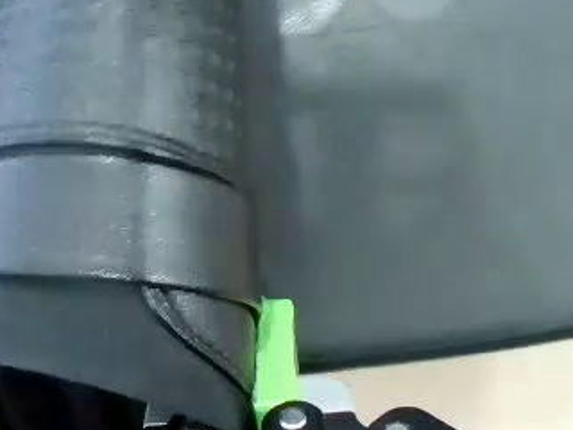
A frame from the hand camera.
Which sits in front relative to the camera, the spot at (453, 119) or the spot at (160, 51)?
Answer: The spot at (160, 51)
Which sits in front relative to the camera, the spot at (129, 208) or the spot at (342, 312)?
Answer: The spot at (129, 208)
Which sits in front relative to the camera, the spot at (344, 291) or the spot at (530, 389)?
Answer: The spot at (344, 291)
How much is the distance from the spot at (219, 266) to the spot at (342, 312)? I need it in millimeters.
Answer: 173 mm
how far is the spot at (344, 291) from the spot at (453, 119) in real life
I need it in millimeters.
Answer: 85 mm
From this vantage point, how far off is the spot at (219, 266)? I need it in millimeters.
Answer: 112 mm
